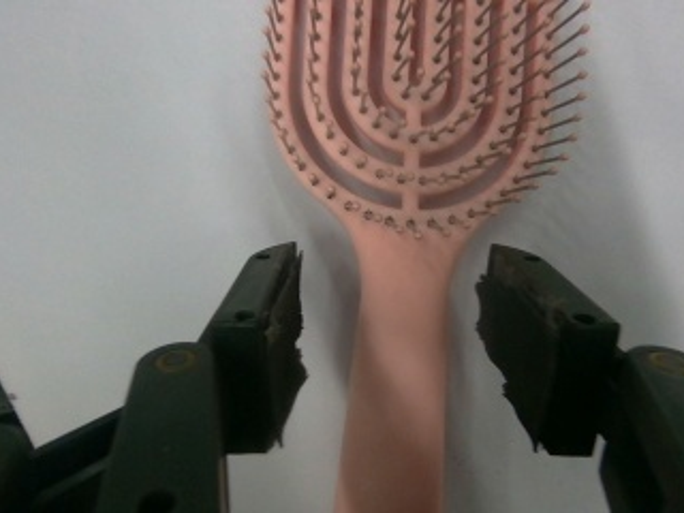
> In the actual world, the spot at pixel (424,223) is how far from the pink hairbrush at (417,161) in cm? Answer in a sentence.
In the real scene, the spot at pixel (424,223) and the pink hairbrush at (417,161) are separated by 1.5 cm, point to point.
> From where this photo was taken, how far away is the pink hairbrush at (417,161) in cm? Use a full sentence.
The distance from the camera to the pink hairbrush at (417,161) comes out to 10.8 cm.
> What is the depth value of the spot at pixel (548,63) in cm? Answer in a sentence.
The camera sees the spot at pixel (548,63) at a depth of 11.0 cm.
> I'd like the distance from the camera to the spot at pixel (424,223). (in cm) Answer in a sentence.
The camera sees the spot at pixel (424,223) at a depth of 10.8 cm.
